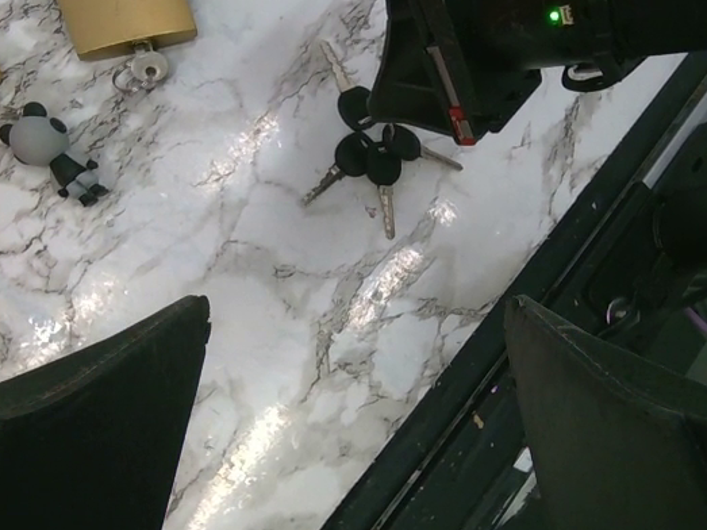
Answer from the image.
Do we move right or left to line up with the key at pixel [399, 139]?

Right

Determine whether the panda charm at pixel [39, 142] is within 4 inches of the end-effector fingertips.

No

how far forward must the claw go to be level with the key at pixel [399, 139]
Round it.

7 inches

